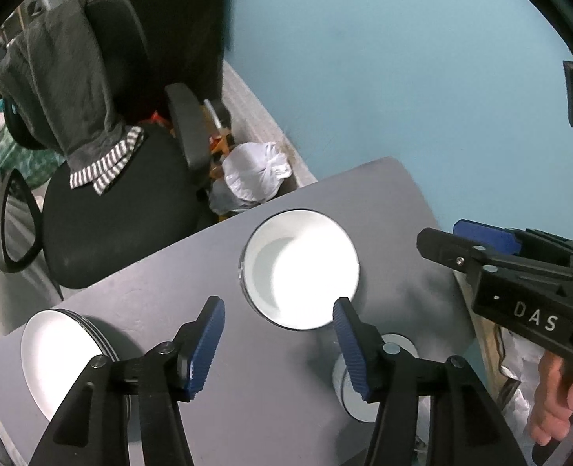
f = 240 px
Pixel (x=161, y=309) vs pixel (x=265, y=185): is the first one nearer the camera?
yes
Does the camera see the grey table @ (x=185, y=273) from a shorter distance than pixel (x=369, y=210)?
yes
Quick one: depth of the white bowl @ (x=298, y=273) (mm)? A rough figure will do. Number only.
253
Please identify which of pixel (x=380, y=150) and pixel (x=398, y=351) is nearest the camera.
pixel (x=398, y=351)
